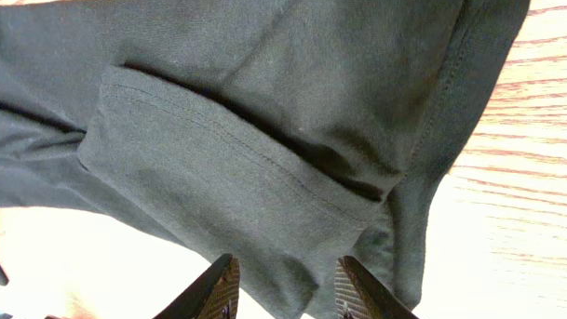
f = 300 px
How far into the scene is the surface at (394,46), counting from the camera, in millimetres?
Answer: Close to 129 millimetres.
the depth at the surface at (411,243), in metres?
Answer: Around 0.177 metres.
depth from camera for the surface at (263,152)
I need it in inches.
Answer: Maybe 6.6 inches.
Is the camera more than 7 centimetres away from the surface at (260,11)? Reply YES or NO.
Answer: YES.
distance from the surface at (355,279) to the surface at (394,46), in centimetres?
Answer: Straight line: 10.1 centimetres.
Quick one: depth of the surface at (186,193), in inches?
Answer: The surface at (186,193) sits about 7.8 inches away.
